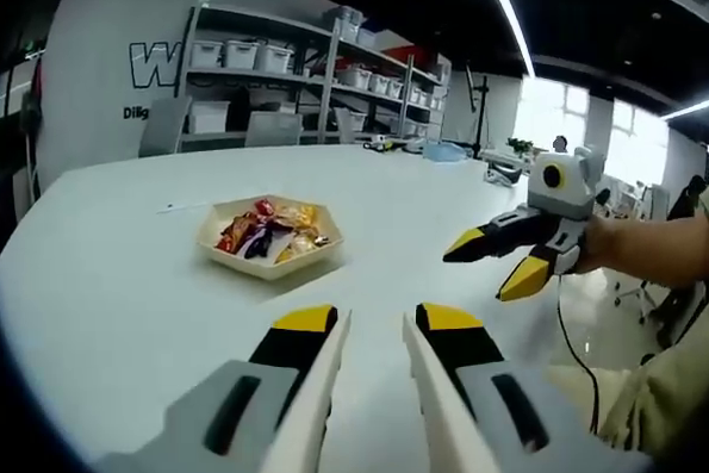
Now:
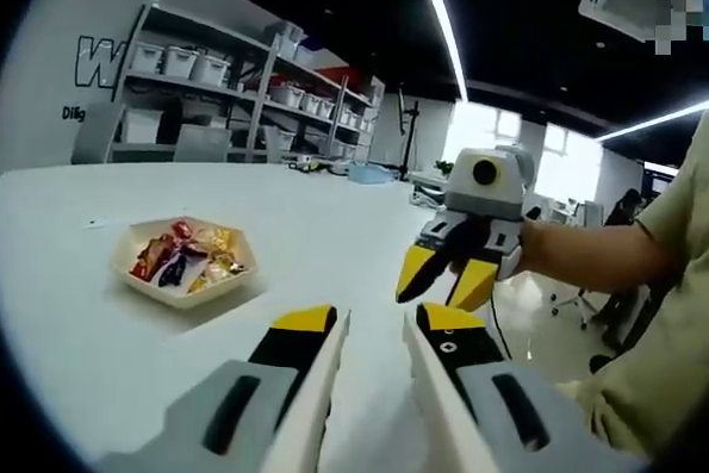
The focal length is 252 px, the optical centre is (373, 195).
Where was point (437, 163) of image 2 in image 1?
[509, 141]
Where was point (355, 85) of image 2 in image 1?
[422, 63]
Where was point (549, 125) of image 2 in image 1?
[617, 101]
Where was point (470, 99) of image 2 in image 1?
[537, 74]
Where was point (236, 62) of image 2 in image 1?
[299, 49]
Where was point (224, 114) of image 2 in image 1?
[293, 99]
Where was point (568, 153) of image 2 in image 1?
[636, 132]
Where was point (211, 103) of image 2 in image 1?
[278, 89]
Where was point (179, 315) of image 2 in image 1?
[265, 284]
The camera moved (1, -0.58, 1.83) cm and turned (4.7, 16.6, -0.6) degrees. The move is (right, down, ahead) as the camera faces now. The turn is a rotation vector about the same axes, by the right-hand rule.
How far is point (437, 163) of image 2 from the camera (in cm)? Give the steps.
Match in image 1: (509, 141)
Lens distortion: too large to triangulate
Depth by eye ≈ 404.6 cm
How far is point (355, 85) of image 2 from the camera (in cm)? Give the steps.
Match in image 1: (422, 63)
Lens distortion: too large to triangulate
Depth by eye ≈ 449.4 cm
